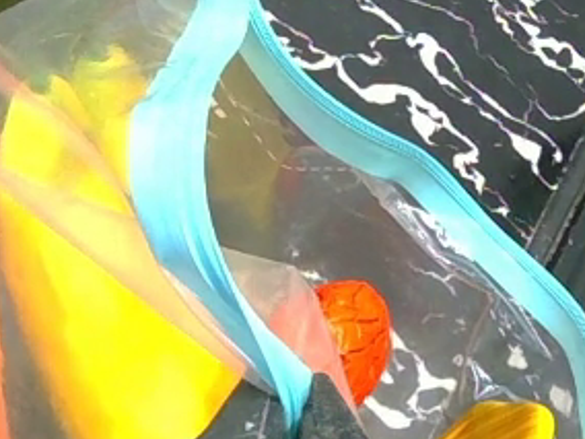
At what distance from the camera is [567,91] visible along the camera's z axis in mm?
513

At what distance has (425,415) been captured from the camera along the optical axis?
39.1cm

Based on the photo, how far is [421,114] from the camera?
467 millimetres

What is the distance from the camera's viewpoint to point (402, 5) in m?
0.50

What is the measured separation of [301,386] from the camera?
0.409 ft

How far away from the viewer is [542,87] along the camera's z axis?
1.667 ft

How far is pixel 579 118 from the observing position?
1.667 ft

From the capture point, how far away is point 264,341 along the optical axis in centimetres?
12.3

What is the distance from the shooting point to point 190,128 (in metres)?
0.13
